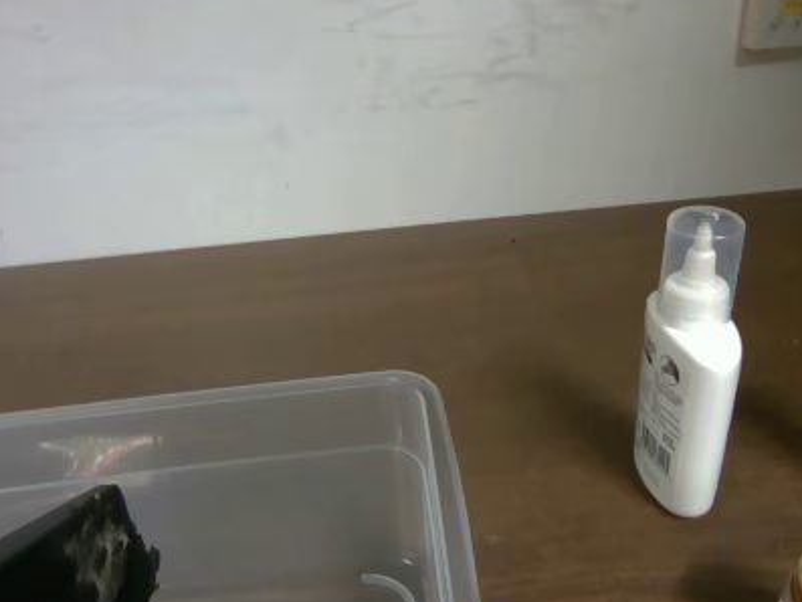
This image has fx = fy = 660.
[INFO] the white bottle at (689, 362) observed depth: 27 centimeters
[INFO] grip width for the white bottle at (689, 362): 4 centimeters
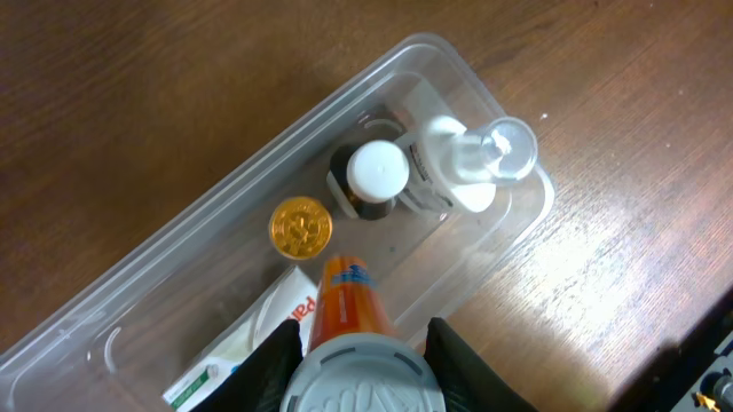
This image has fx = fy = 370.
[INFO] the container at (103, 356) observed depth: 27 centimeters
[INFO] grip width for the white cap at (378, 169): 3 centimeters
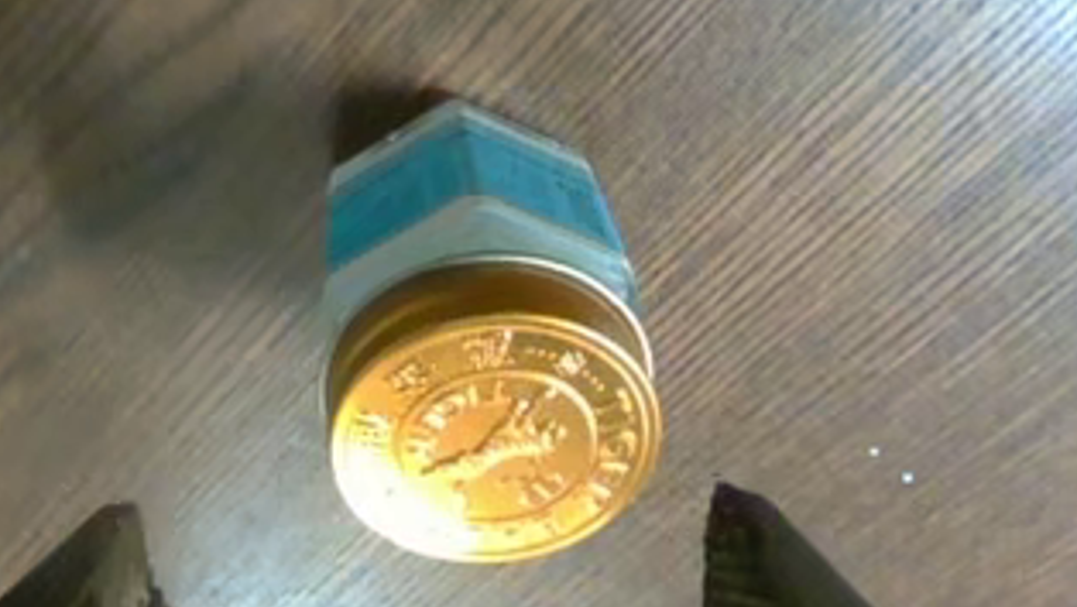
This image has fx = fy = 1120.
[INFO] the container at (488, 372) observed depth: 12 centimeters
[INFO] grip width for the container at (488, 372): 3 centimeters
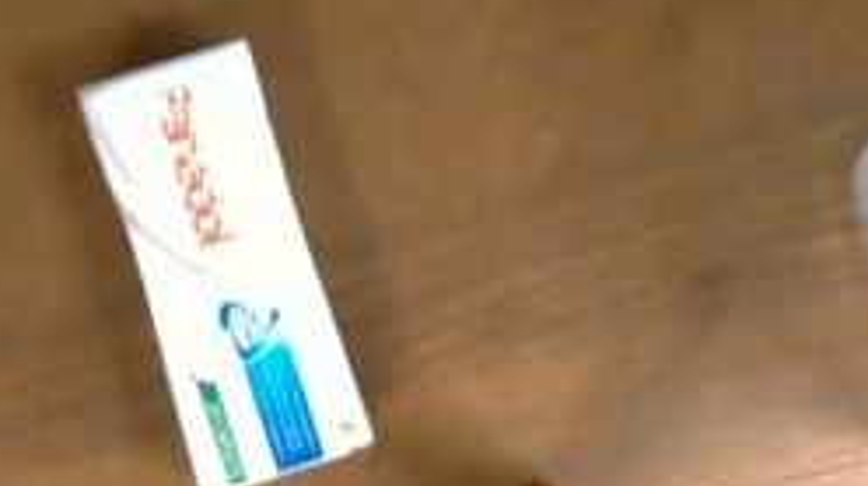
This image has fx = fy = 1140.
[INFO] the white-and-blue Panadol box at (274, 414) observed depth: 32 centimeters
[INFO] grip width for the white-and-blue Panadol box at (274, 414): 5 centimeters
